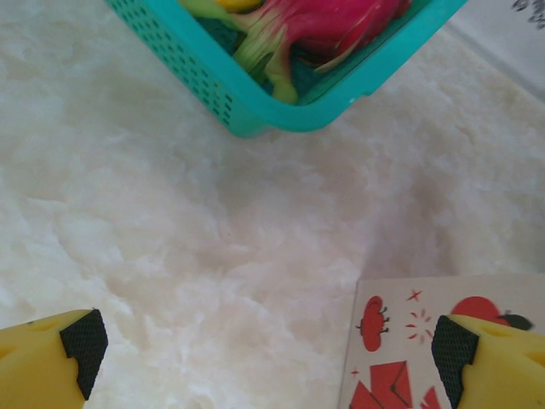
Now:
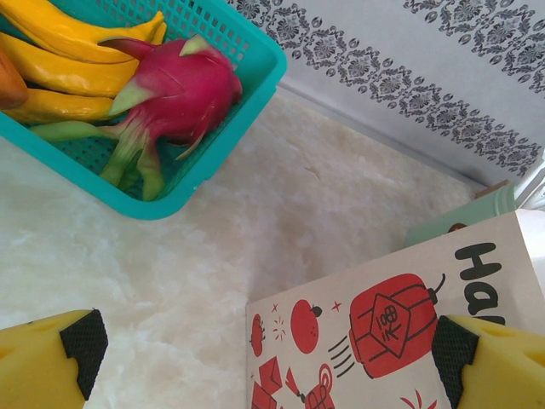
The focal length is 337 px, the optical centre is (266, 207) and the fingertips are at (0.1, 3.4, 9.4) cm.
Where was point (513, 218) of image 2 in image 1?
out of view
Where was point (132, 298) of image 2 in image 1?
[226, 237]
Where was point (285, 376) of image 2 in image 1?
[422, 395]
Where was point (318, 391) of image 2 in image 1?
out of view
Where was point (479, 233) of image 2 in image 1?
out of view
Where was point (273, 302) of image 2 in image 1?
[411, 287]
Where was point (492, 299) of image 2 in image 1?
out of view
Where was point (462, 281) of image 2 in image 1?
out of view
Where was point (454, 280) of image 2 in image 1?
out of view
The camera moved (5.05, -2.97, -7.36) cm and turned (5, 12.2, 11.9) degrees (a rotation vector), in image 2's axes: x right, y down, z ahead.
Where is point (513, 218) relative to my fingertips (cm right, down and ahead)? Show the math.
Same point in image 1: out of view, so can't triangulate
Depth by eye ≈ 13.0 cm
Right of the camera ≈ 9.7 cm
Down from the camera ≈ 0.4 cm
Offset = (right, down, depth) - fingertips = (9.7, 0.4, 13.0) - (0.1, 3.4, 9.4) = (9.6, -3.0, 3.6) cm
Between the fingers? no
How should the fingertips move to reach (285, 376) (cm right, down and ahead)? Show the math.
Same point in image 1: (422, 395)
Lens distortion: small
Corrected for the turn = (422, 395) rotated by (-5, -12.2, -11.9) degrees = (383, 389)
Parallax in x = 383 - 285 = 98 px
Pixels from centre = 383 - 266 = 117 px
Depth = (focal length · move right - pixels from centre · move ahead) / parallax = (337 · 5.05 - 117 · (-7.36)) / 98 = (1701.85 - (-861.12)) / 98 = 2562.97 / 98 = 26.2 cm
Right of the camera = (x - centre x) · depth / focal length = (285 - 266) · 26.2 / 337 = 1.5 cm
Down from the camera = (y - centre y) · depth / focal length = (376 - 207) · 26.2 / 337 = 13.1 cm
Offset = (right, down, depth) - fingertips = (1.5, 13.1, 26.2) - (0.1, 3.4, 9.4) = (1.4, 9.7, 16.8) cm
Between the fingers? no
